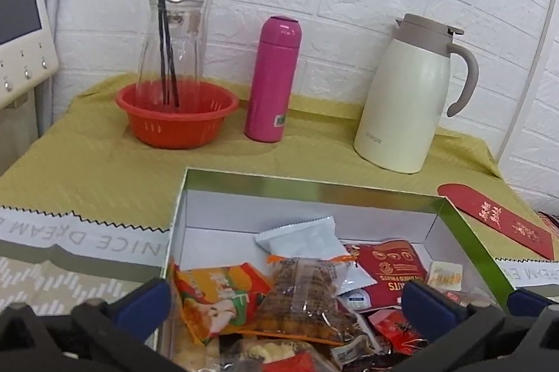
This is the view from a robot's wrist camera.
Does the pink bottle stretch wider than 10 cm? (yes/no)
No.
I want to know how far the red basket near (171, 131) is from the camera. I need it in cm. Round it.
46 cm.
